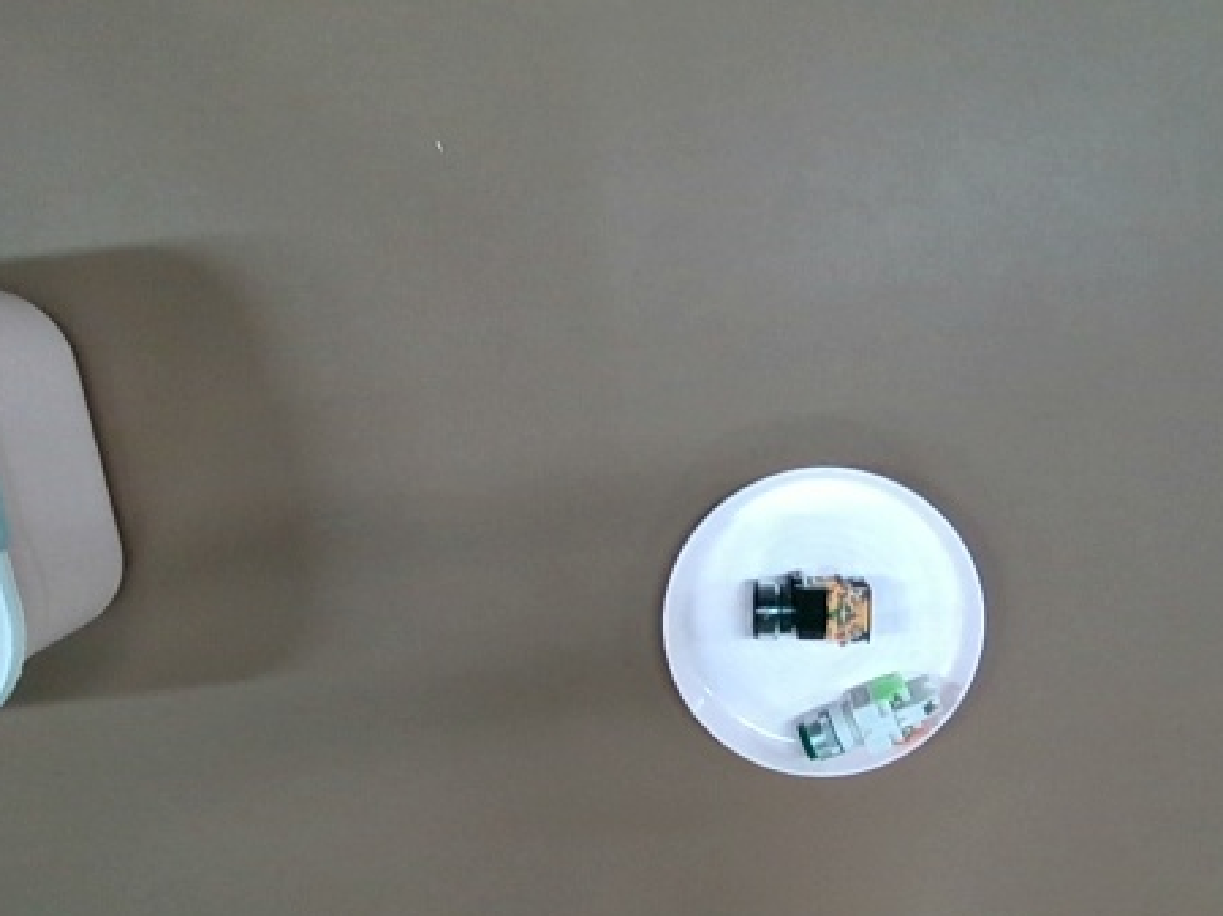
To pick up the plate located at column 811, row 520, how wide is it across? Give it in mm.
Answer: Approximately 184mm.
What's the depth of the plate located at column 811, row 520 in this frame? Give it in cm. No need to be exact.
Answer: Approximately 60cm.
